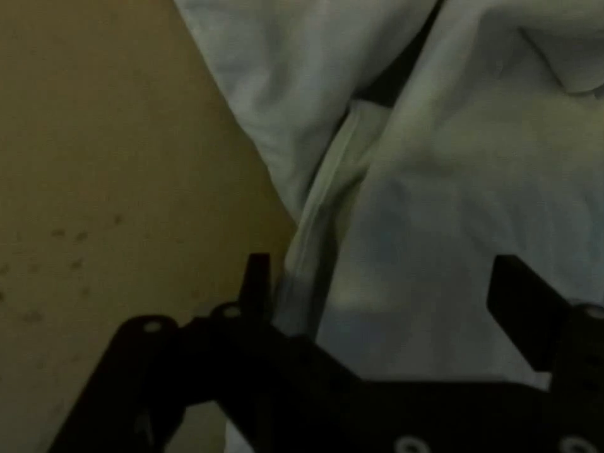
In this photo, of the surface at (94, 272) and the surface at (421, 163), the one closer to the camera is the surface at (94, 272).
